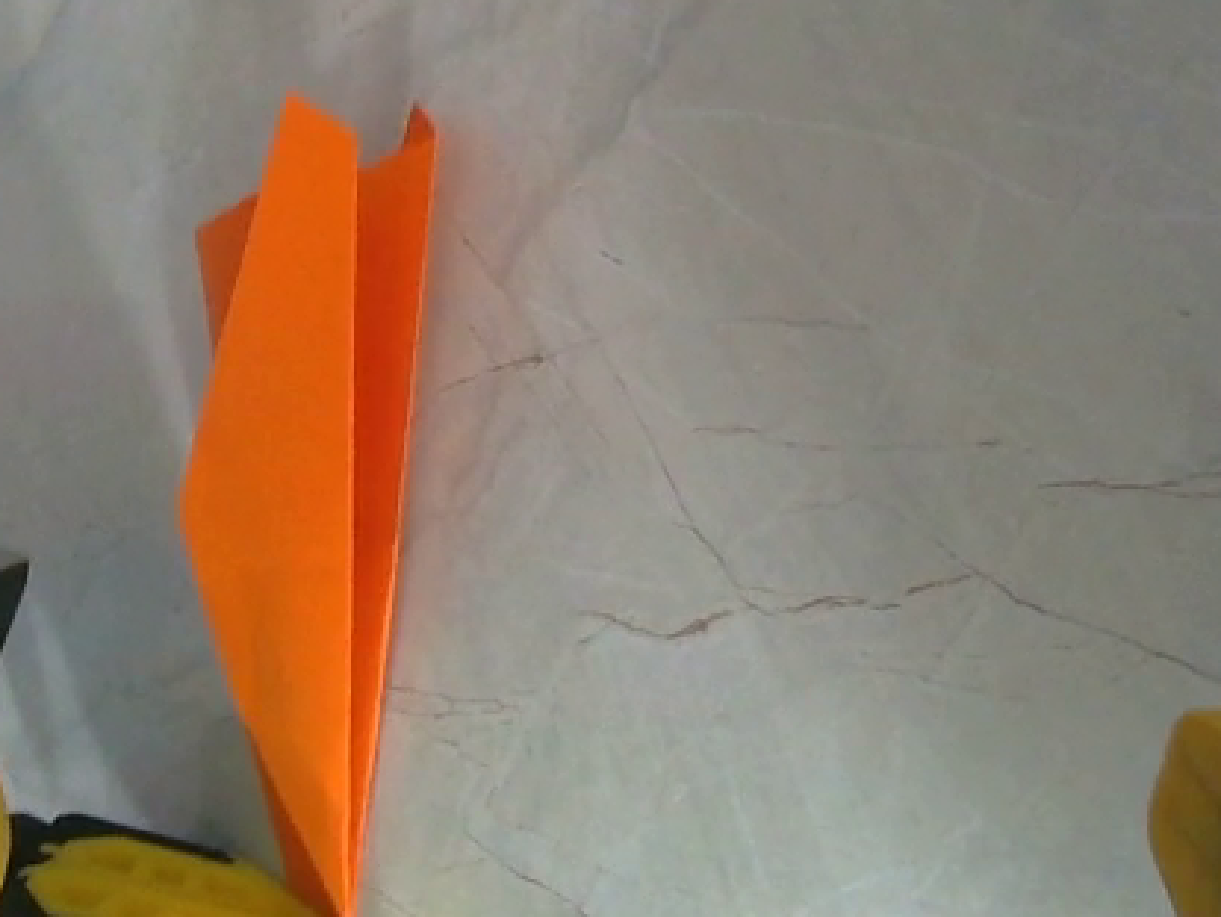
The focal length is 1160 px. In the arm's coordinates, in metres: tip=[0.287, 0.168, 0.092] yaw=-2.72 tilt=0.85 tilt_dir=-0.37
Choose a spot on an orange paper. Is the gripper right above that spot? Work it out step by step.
Orange paper: at (311, 263)
Where the gripper would land: (948, 655)
Gap right in the image ≈ -0.103 m
Gap up in the image ≈ 0.063 m
Image right, in the arm's axes = (cos(yaw), sin(yaw)) = (cos(-2.72), sin(-2.72)) = (-0.912, -0.409)
Image up, in the arm's axes = (-sin(yaw), cos(yaw)) = (0.409, -0.912)
Move = gap right · image right + gap up · image up = -0.103 · (-0.912, -0.409) + 0.063 · (0.409, -0.912) = (0.120, -0.015) m
Goal = tip + move = (0.287, 0.168) + (0.120, -0.015) = (0.407, 0.153) m
Distance to move = √(0.120² + (-0.015)²) = 0.121 m
Lined up (within 0.02 m)? 0.121 ≥ 0.02, so no
